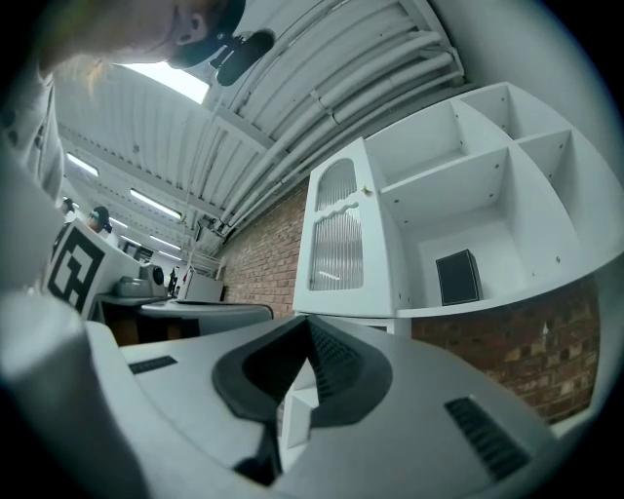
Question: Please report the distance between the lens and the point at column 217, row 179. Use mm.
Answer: 1959

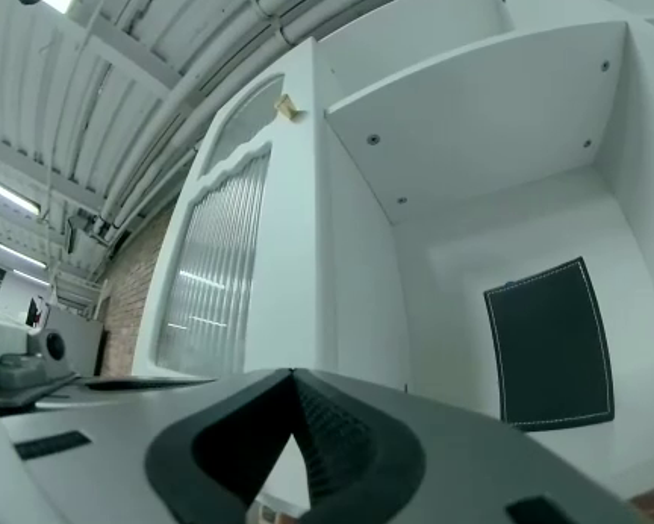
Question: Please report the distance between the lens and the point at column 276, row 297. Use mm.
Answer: 139

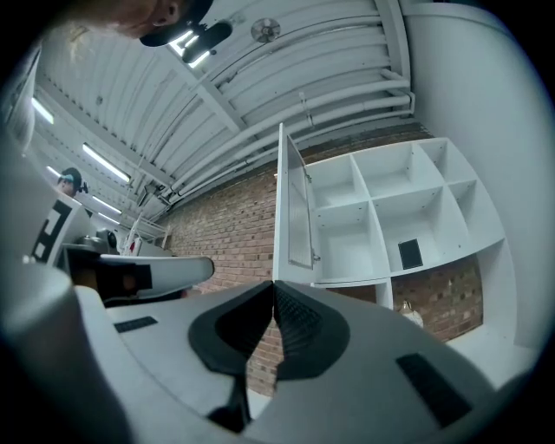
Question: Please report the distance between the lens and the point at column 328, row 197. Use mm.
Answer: 838

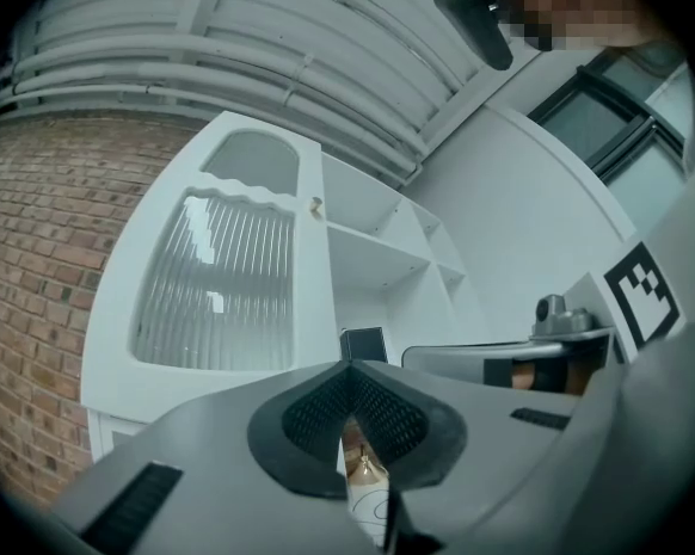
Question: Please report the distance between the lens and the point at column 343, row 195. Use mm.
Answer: 634

